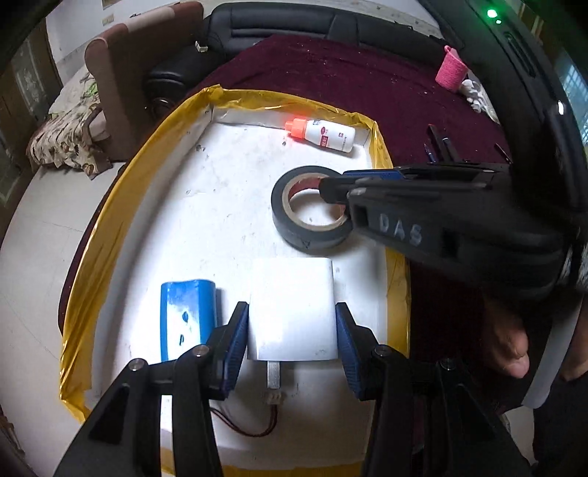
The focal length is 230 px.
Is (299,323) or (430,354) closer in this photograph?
(299,323)

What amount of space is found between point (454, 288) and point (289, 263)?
154mm

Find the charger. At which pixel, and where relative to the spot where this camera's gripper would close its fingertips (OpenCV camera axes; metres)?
[292, 308], offset (0.000, -0.006, -0.028)

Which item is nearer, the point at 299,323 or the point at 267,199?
the point at 299,323

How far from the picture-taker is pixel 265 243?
15.3cm

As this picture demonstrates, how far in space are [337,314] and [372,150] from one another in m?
0.164

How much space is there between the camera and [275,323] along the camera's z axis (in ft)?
0.331

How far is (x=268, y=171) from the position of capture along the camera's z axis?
0.601 ft

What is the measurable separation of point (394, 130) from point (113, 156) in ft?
5.238

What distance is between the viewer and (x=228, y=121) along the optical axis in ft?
0.680

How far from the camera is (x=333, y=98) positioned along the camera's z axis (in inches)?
10.65

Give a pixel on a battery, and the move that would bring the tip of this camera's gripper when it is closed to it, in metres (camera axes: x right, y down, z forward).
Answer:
(189, 316), offset (-0.054, 0.002, -0.023)

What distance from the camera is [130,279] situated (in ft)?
0.412

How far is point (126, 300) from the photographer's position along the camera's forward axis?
11.9 centimetres

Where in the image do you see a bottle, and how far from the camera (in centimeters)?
(323, 135), 19.1 centimeters

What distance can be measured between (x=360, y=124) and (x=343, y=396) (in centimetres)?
22.7

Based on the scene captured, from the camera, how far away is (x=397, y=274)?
0.408 feet

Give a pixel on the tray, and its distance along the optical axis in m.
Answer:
(379, 147), 0.175 m

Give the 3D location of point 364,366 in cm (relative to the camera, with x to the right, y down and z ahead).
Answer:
(2.5, 4.1, 6.8)

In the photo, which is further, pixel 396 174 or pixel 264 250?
pixel 264 250

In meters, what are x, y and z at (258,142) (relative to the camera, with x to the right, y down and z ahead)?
(-0.033, -0.100, 0.199)
